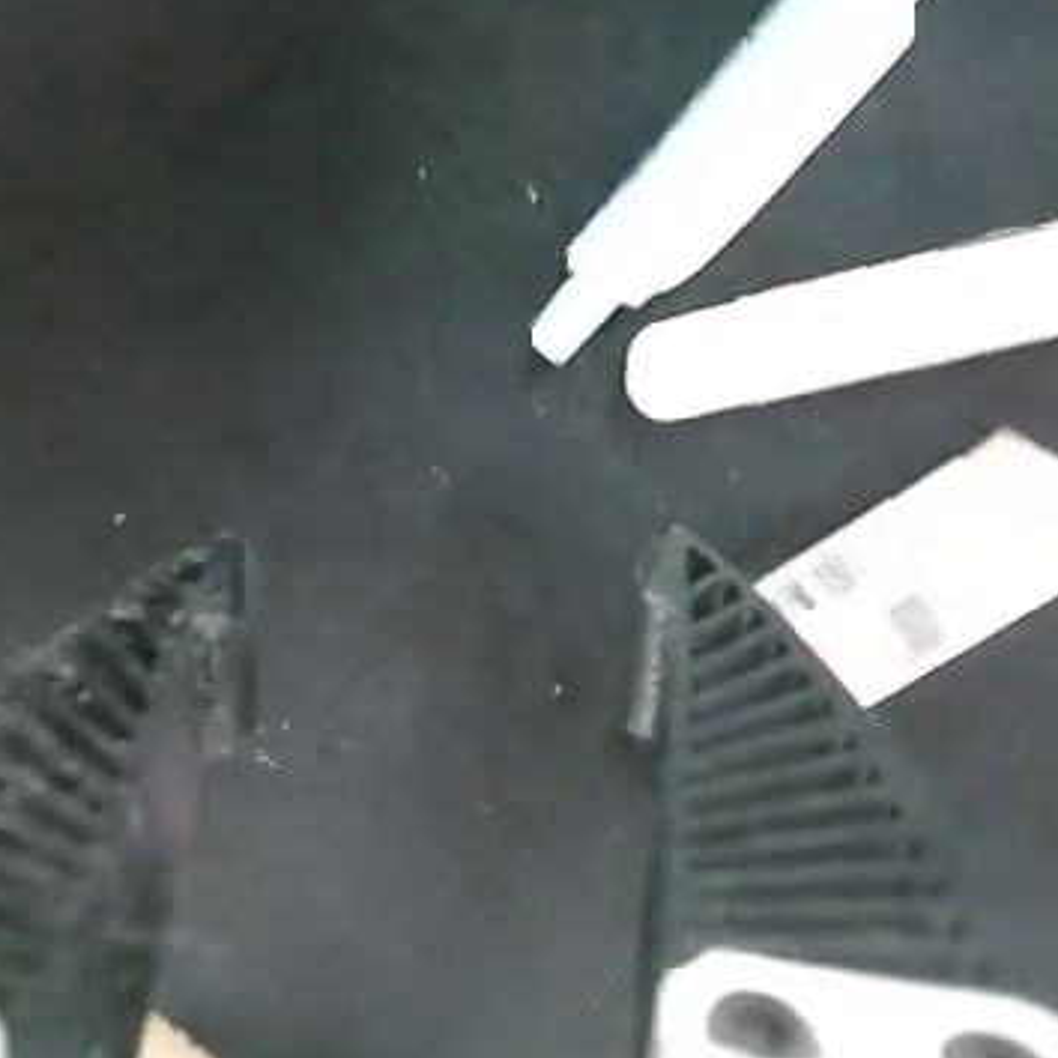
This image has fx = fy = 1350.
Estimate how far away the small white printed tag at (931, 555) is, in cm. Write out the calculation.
Physical span ≈ 2.2 cm
Opposite edges: (895, 497), (985, 642)
Span in pixels = √((985 − 895)² + (642 − 497)²) = 171 px
Depth = focal length × physical span / span in pixels = 1350 × 2.2 / 171 = 17.4 cm
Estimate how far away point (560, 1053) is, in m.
0.21
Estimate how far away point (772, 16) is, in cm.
16.9
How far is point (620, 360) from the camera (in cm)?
18.1
